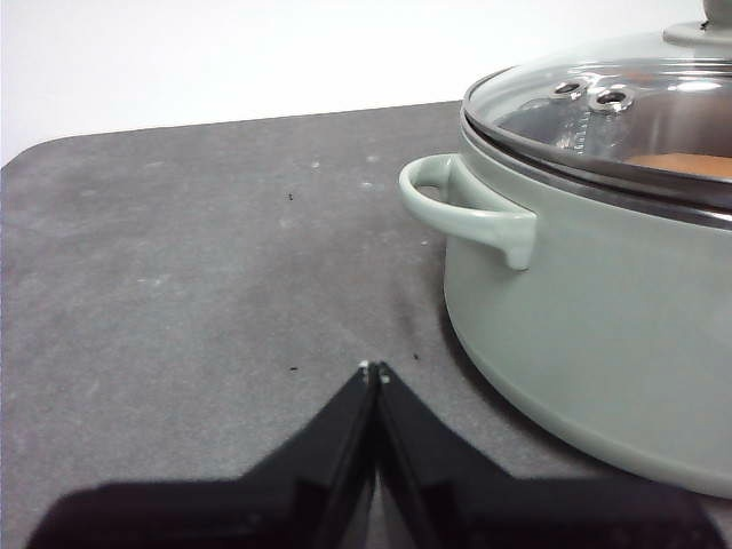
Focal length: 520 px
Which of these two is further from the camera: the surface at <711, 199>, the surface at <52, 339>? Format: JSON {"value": "surface at <52, 339>"}
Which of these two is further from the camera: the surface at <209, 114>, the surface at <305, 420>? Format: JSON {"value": "surface at <209, 114>"}
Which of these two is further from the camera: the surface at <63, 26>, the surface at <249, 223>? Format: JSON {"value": "surface at <63, 26>"}
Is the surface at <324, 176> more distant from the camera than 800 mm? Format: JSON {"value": false}
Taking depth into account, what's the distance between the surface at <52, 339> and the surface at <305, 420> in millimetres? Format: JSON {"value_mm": 188}
